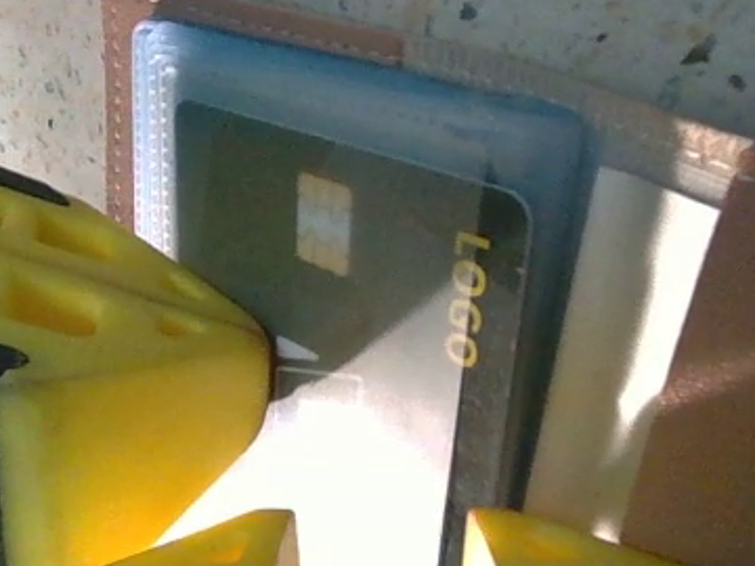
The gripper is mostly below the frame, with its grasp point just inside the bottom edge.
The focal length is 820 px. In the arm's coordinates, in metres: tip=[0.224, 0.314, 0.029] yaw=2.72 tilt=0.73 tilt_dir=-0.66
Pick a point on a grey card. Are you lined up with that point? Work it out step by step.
Grey card: pixel (328, 302)
Where the gripper would land if it went straight down: (426, 517)
Error right in the picture ≈ -0.014 m
Error up in the picture ≈ 0.024 m
Picture right, in the arm's axes = (cos(yaw), sin(yaw)) = (cos(2.72), sin(2.72)) = (-0.912, 0.409)
Picture up, in the arm's axes = (-sin(yaw), cos(yaw)) = (-0.409, -0.912)
Move = error right · picture right + error up · picture up = -0.014 · (-0.912, 0.409) + 0.024 · (-0.409, -0.912) = (0.003, -0.028) m
New position = tip + move = (0.224, 0.314) + (0.003, -0.028) = (0.227, 0.286) m
Distance to move = √(0.003² + (-0.028)²) = 0.028 m
Lined up (within 0.02 m)? 0.028 ≥ 0.02, so no
